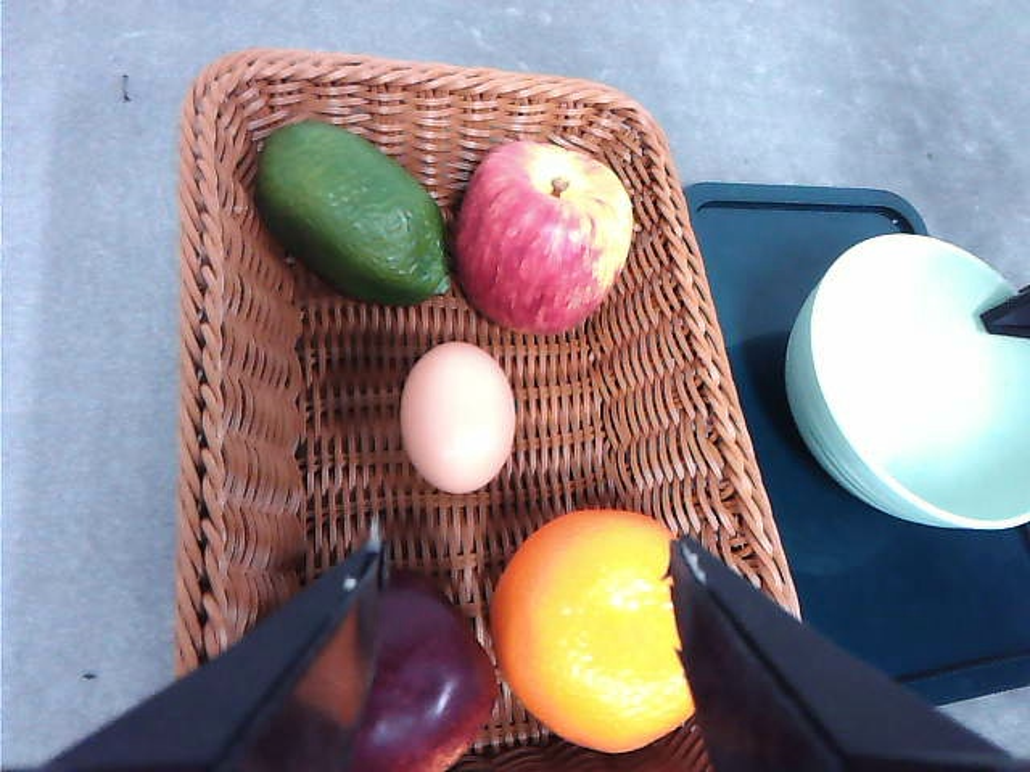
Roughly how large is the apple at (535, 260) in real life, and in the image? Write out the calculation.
Physical span ≈ 7.3 cm
Opposite edges: (519, 328), (564, 150)
Apparent span = √((564 - 519)² + (328 - 150)²) = 184 px
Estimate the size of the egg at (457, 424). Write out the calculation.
Physical span ≈ 5.7 cm
Opposite edges: (457, 343), (457, 492)
Apparent span = 492 - 343 = 149 px
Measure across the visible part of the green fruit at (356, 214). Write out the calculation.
Physical span ≈ 5.2 cm
Opposite edges: (314, 269), (396, 164)
Apparent span = √((396 - 314)² + (269 - 164)²) = 133 px
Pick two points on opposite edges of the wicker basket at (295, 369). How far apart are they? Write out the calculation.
Physical span ≈ 19.6 cm
Opposite edges: (182, 363), (717, 323)
Apparent span = √((717 - 182)² + (363 - 323)²) = 536 px
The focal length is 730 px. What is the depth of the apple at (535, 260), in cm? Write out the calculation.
Depth = focal length × physical span / apparent span = 730 × 7.3 / 184 = 29.0 cm
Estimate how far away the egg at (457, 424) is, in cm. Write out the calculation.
Depth = focal length × physical span / apparent span = 730 × 5.7 / 149 = 27.9 cm
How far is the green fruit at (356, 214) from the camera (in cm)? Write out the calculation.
Depth = focal length × physical span / apparent span = 730 × 5.2 / 133 = 28.5 cm
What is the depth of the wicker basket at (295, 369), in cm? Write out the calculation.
Depth = focal length × physical span / apparent span = 730 × 19.6 / 536 = 26.7 cm
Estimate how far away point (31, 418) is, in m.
0.271
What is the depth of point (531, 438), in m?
0.312
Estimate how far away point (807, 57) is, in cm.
48.1
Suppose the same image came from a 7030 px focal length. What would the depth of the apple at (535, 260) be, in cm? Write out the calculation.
Depth = focal length × physical span / apparent span = 7030 × 7.3 / 184 = 278.9 cm
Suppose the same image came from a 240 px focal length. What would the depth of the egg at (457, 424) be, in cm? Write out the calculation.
Depth = focal length × physical span / apparent span = 240 × 5.7 / 149 = 9.2 cm
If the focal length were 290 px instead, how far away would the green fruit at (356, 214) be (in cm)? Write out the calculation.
Depth = focal length × physical span / apparent span = 290 × 5.2 / 133 = 11.3 cm
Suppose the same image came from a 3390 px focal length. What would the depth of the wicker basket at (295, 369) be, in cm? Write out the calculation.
Depth = focal length × physical span / apparent span = 3390 × 19.6 / 536 = 124.0 cm
